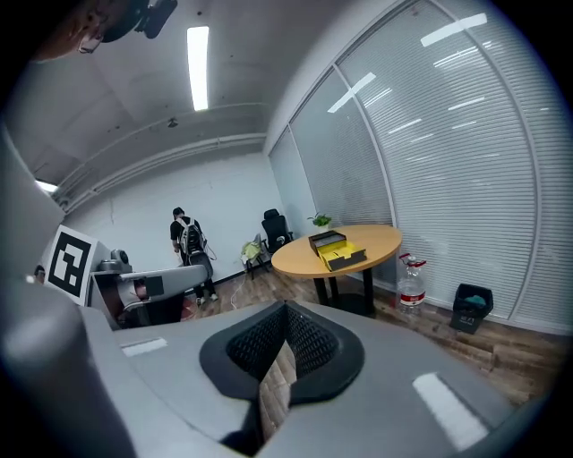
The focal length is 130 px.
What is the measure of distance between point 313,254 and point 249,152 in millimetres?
2959

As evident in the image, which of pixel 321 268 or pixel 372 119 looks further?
pixel 372 119

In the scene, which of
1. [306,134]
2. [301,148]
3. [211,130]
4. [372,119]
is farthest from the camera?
[211,130]

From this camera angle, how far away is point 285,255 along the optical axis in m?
1.036

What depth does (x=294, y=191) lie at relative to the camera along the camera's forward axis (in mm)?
2354

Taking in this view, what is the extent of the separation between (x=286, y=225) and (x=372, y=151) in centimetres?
228.3

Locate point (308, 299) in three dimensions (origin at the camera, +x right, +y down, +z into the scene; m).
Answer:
(0.250, 0.798, 1.474)

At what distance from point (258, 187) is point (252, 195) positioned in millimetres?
235

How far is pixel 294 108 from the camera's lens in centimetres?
154.0

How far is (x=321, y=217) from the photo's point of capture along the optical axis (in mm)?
1309

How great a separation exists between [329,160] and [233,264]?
8.666 ft

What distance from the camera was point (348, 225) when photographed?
138.5 cm

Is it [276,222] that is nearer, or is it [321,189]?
[321,189]

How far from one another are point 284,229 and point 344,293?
1.851m

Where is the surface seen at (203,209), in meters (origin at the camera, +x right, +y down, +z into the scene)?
(-1.718, -0.440, 2.525)

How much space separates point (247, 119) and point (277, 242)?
111.96 inches

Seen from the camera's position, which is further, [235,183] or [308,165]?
[235,183]

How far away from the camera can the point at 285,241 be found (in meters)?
2.860

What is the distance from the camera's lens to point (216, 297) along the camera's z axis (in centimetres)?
199.2

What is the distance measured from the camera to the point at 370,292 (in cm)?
96.4

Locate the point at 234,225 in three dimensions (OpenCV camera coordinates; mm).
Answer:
(-1123, -109, 2769)

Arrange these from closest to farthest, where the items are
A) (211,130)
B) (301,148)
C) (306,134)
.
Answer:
(306,134) → (301,148) → (211,130)

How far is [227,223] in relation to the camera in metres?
2.721
